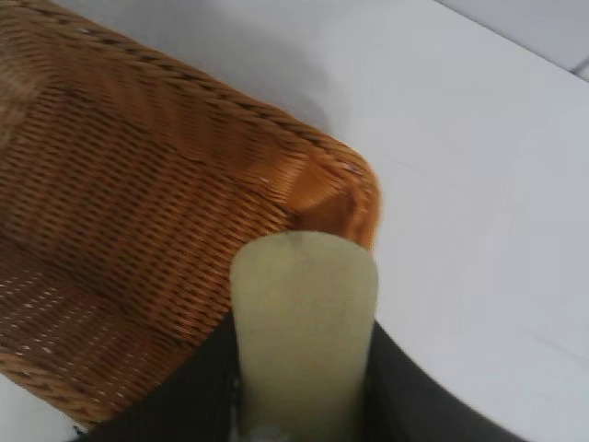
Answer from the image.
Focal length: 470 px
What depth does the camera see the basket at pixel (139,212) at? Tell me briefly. About 12.1 inches from the camera.
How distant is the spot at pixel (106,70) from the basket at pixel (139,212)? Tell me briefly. Roughly 3.6 inches.
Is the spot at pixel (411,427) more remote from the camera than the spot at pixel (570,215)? No.
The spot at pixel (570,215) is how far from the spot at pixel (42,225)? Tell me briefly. 13.5 inches or so.
